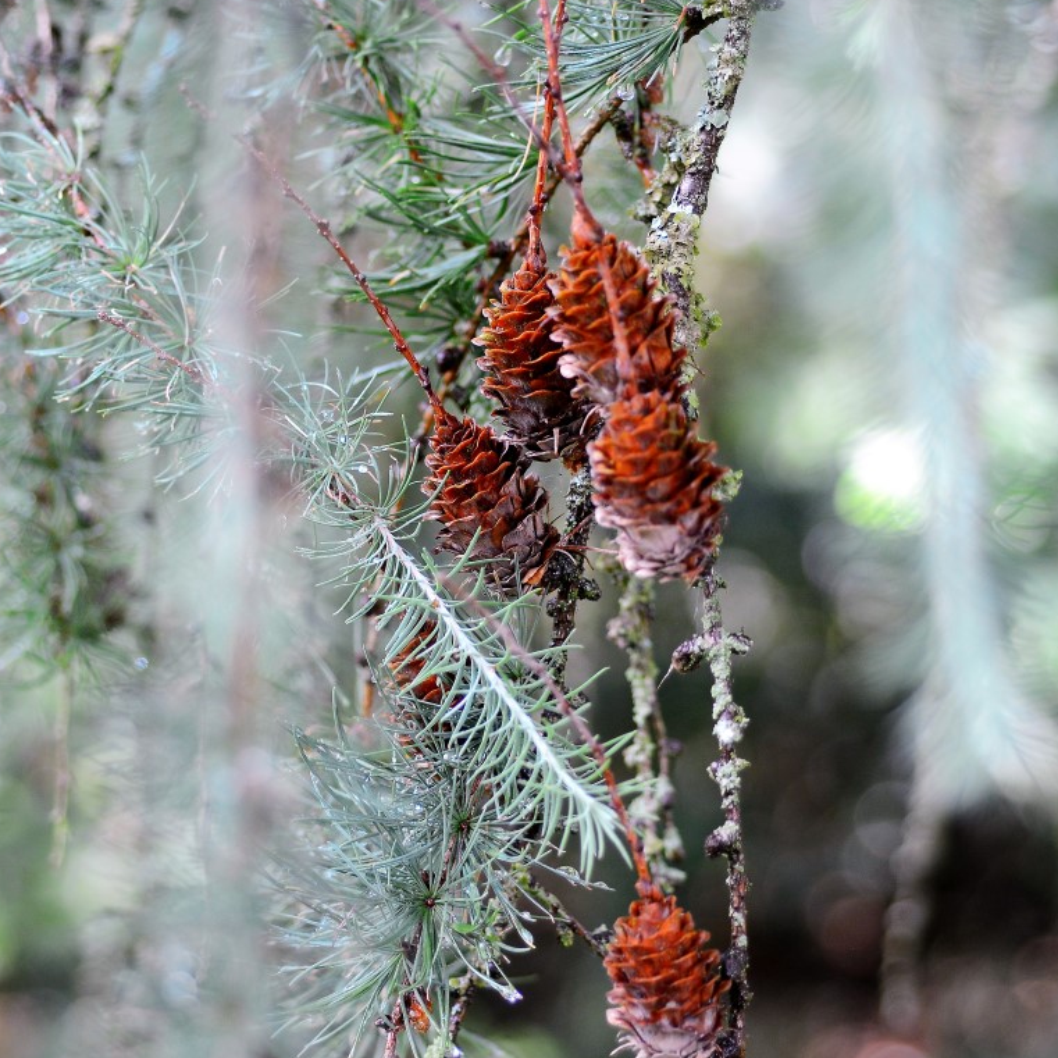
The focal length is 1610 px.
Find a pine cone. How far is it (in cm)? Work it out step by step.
Pixel: (531, 367)
Opposite edges: (512, 274), (548, 459)
Apparent span = sqrt((548 - 512)^2 + (459 - 274)^2) = 188 px
Physical span: about 2.6 cm
Distance from the camera = focal length * physical span / apparent span = 1610 * 2.6 / 188 = 22.3 cm
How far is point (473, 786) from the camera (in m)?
0.233
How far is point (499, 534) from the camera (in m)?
0.227
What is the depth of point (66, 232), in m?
0.245
